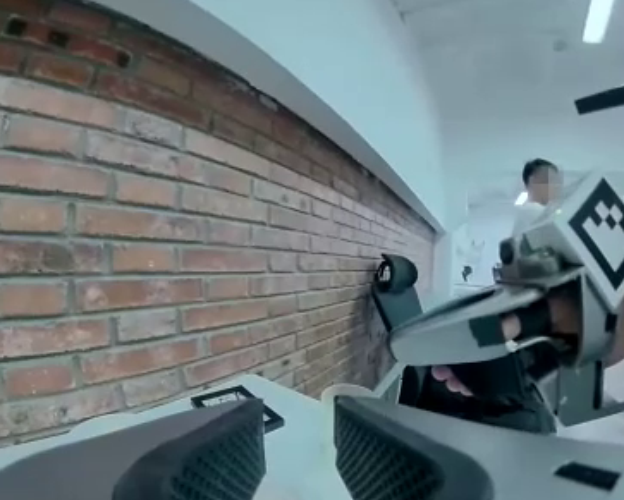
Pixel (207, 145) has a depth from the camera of 49.4cm.
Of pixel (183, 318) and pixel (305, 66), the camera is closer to pixel (183, 318).
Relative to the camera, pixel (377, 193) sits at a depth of 126.3cm.
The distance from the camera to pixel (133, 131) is 37.0cm.
